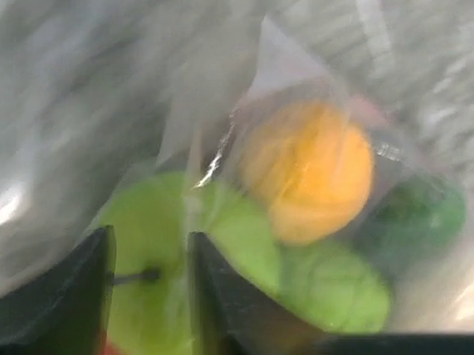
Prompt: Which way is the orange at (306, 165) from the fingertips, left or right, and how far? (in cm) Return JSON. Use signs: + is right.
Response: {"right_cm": 5.7}

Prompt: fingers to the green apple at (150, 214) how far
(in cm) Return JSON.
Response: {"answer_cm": 2.2}

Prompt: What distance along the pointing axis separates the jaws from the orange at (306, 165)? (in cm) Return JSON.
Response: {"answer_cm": 4.0}

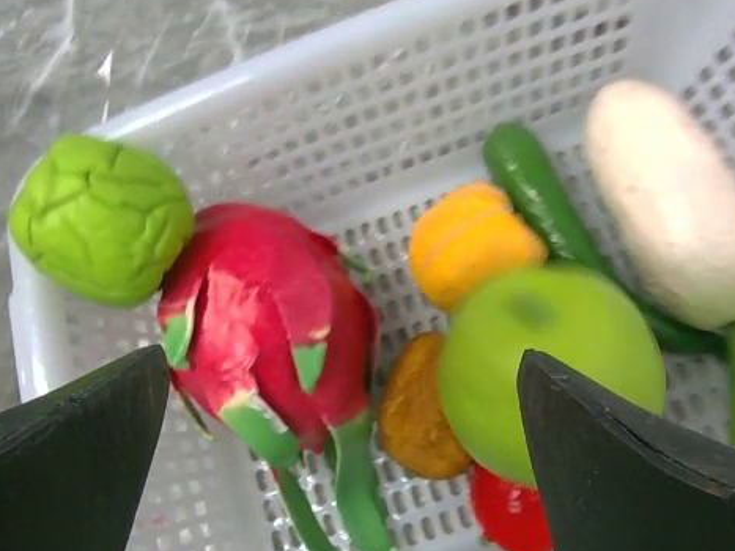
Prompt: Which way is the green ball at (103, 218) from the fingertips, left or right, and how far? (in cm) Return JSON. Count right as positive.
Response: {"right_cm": -9.2}

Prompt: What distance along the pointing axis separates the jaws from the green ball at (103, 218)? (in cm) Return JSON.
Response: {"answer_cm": 8.6}

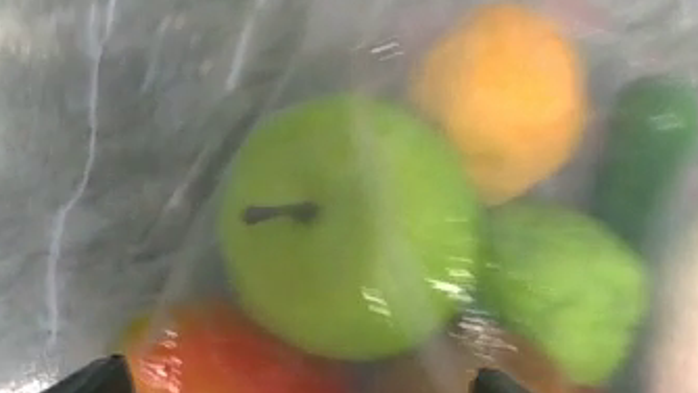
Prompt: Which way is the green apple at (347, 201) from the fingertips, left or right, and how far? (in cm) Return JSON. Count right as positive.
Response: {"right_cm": 1.0}

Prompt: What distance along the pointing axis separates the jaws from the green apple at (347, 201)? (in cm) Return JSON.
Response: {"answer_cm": 7.7}

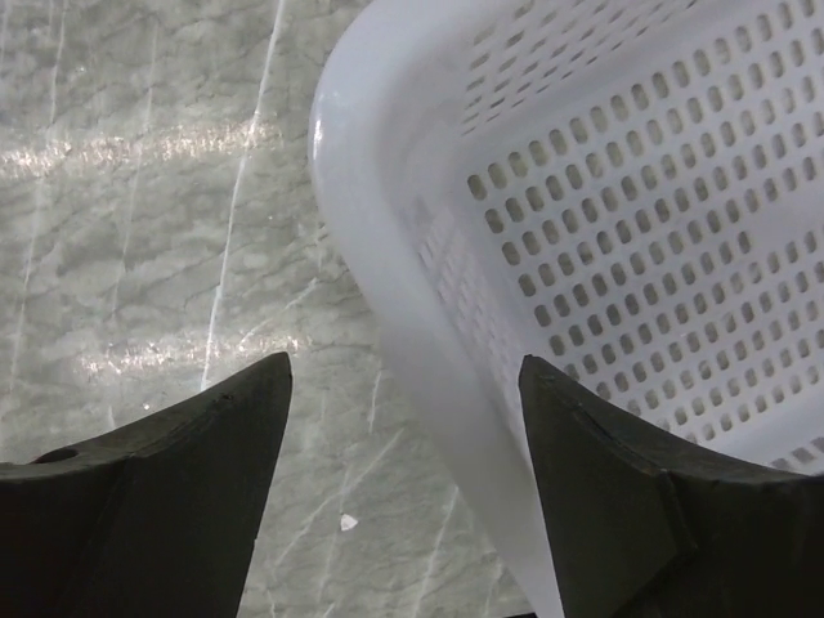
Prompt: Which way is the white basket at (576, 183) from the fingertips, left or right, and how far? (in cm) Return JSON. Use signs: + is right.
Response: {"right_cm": 6.9}

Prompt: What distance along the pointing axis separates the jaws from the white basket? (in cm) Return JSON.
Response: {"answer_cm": 9.5}

